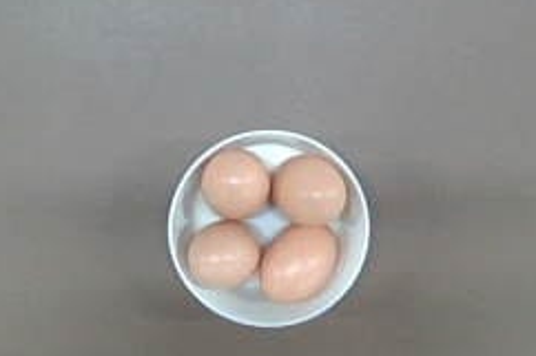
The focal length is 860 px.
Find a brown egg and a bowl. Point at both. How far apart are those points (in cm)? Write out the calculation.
Brown egg: at (297, 264), depth ≈ 50.8 cm
Bowl: at (244, 304), depth ≈ 52.5 cm
Offset across the image ≈ 4.1 cm
Depth offset = 52.5 - 50.8 = 1.7 cm
Distance = √(offset across the image² + depth offset²) = √(4.1² + 1.7²) = 4.4 cm
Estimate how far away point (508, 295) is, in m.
0.565
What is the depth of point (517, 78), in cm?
54.8
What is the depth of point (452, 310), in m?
0.566
